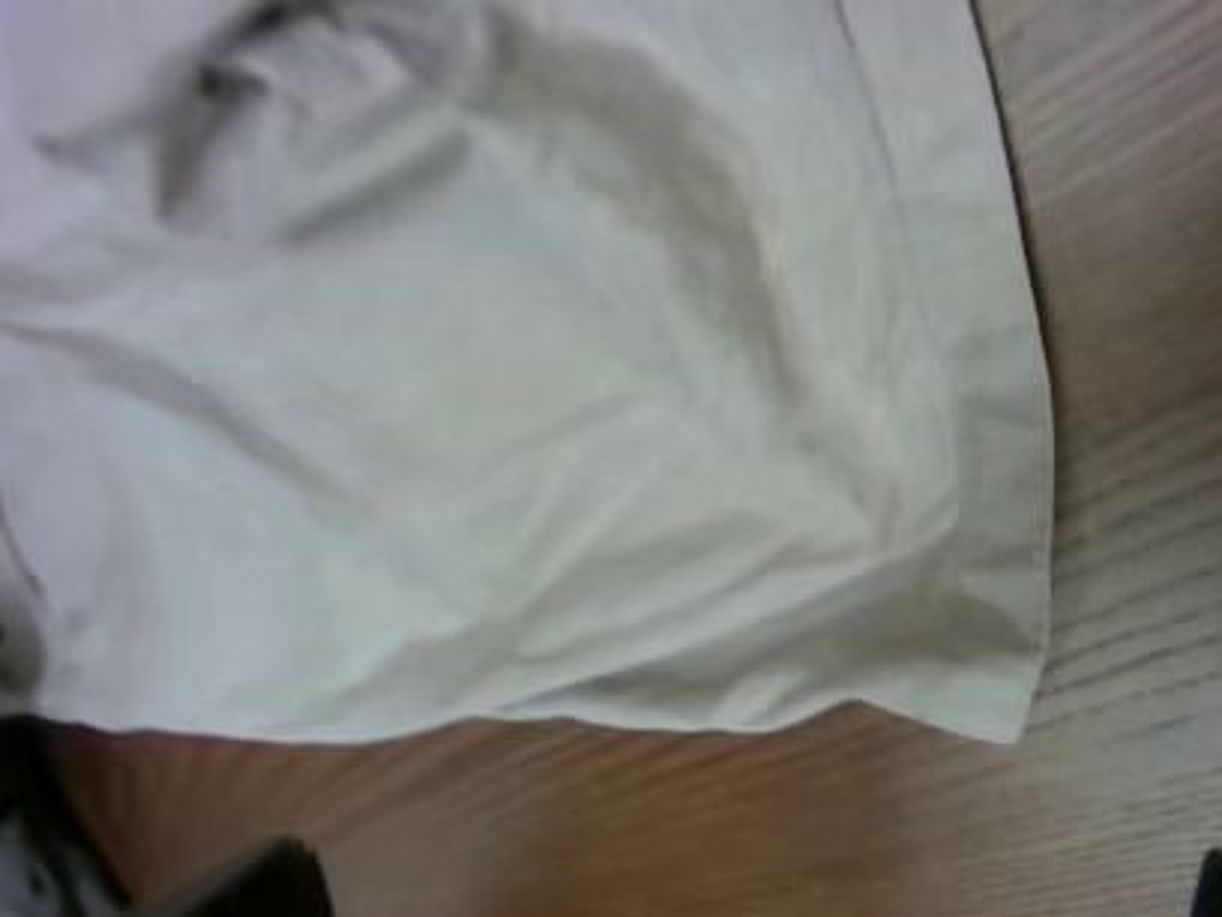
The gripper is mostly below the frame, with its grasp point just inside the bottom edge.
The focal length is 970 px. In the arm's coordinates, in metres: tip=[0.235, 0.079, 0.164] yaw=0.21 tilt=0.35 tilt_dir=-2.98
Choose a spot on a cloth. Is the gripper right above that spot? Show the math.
Cloth: pixel (429, 373)
Where the gripper would land: (999, 411)
Gap right in the picture ~ -0.178 m
Gap up in the picture ~ -0.007 m (as if seen from straight overhead; perspective puts the point's pixel above the landing spot)
Picture right, in the arm's axes = (cos(yaw), sin(yaw)) = (cos(0.21), sin(0.21)) = (0.978, 0.208)
Picture up, in the arm's axes = (-sin(yaw), cos(yaw)) = (-0.208, 0.978)
Move = gap right * picture right + gap up * picture up = -0.178 * (0.978, 0.208) + (-0.007) * (-0.208, 0.978) = (-0.173, -0.044) m
New position = tip + move = (0.235, 0.079) + (-0.173, -0.044) = (0.062, 0.035) m
Length of the move = sqrt((-0.173)**2 + (-0.044)**2) = 0.179 m
Lined up (within 0.02 m)? 0.179 >= 0.02, so no
